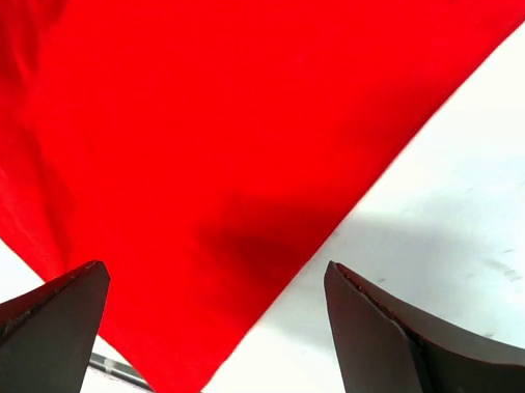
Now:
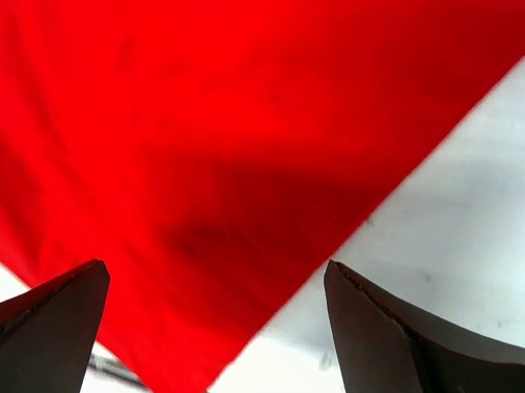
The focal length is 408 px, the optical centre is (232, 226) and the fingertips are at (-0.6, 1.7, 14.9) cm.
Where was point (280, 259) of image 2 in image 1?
[266, 269]
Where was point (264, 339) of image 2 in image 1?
[252, 339]
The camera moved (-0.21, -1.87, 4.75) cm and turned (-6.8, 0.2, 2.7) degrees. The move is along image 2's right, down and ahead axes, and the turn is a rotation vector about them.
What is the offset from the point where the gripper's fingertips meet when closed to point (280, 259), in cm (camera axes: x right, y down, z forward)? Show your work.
Match in image 1: (266, 269)
Lens distortion: small
Without the rotation = (266, 269) rotated by (6.8, -0.2, -2.7) degrees = (265, 219)
Disparity in y = 219 − 259 = -40 px
Pixels from centre = 219 − 226 = -7 px
Depth = (focal length × move down − pixels from centre × move ahead) / disparity = (408 × (-1.87) − (-7) × 4.75) / (-40) = (-762.96 − (-33.25)) / (-40) = -729.71 / (-40) = 18.2 cm
Right of the camera = (x − centre x) × depth / focal length = (280 − 232) × 18.2 / 408 = 2.1 cm
Down from the camera = (y − centre y) × depth / focal length = (259 − 226) × 18.2 / 408 = 1.5 cm
From the fingertips = (right, down, depth) − fingertips = (2.1, 1.5, 18.2) − (-0.6, 1.7, 14.9) = (2.7, -0.2, 3.3) cm
Would closing now pinch that exact spot? no
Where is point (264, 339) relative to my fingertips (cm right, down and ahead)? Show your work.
Match in image 1: (252, 339)
Lens distortion: small
Without the rotation = (252, 339) rotated by (6.8, -0.2, -2.7) degrees = (254, 287)
Disparity in y = 287 − 339 = -52 px
Pixels from centre = 287 − 226 = 61 px
Depth = (focal length × move down − pixels from centre × move ahead) / disparity = (408 × (-1.87) − 61 × 4.75) / (-52) = (-762.96 − 289.75) / (-52) = -1052.71 / (-52) = 20.2 cm
Right of the camera = (x − centre x) × depth / focal length = (264 − 232) × 20.2 / 408 = 1.6 cm
Down from the camera = (y − centre y) × depth / focal length = (339 − 226) × 20.2 / 408 = 5.6 cm
From the fingertips = (right, down, depth) − fingertips = (1.6, 5.6, 20.2) − (-0.6, 1.7, 14.9) = (2.2, 3.9, 5.3) cm
Would closing now pinch that exact spot? no
